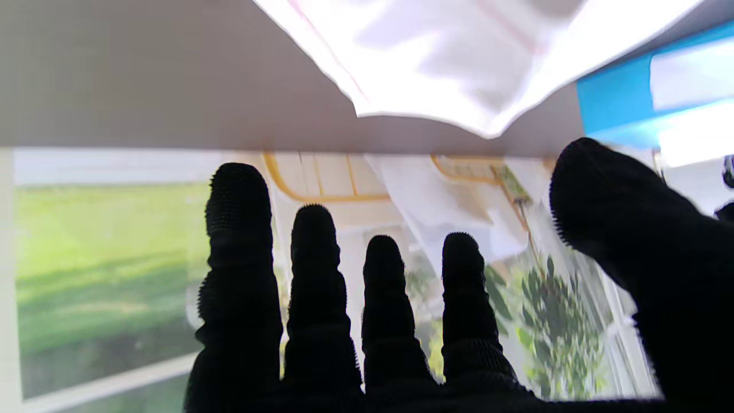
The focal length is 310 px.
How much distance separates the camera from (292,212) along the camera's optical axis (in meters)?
0.392

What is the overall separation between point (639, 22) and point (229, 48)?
259 mm

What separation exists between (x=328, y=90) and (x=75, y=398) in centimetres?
32.5

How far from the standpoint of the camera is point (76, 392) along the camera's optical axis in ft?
0.827

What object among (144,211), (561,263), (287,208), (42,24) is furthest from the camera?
(561,263)

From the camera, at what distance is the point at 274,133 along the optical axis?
32.9 cm

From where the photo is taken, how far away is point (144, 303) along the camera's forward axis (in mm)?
287

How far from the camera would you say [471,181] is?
627mm

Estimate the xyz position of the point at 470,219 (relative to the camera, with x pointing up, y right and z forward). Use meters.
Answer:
(-0.030, 0.177, 0.578)

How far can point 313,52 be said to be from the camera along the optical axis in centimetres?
18.9

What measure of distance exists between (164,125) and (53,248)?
145 mm

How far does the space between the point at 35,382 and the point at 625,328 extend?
1.114 meters

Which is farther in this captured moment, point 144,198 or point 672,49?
point 144,198

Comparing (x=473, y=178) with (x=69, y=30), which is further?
(x=473, y=178)

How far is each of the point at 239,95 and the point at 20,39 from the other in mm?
112

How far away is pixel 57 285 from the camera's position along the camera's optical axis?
26.3 cm

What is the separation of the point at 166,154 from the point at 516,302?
0.581 m

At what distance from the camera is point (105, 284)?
27.8 centimetres

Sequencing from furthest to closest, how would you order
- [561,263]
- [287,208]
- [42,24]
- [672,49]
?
[561,263] > [287,208] > [672,49] > [42,24]

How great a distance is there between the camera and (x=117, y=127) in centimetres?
25.6

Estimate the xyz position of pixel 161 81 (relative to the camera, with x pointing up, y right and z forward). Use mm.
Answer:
(78, -136, 198)

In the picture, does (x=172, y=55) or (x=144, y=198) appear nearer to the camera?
(x=172, y=55)

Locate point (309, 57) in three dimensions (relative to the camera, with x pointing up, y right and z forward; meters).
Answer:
(0.092, -0.041, 0.196)
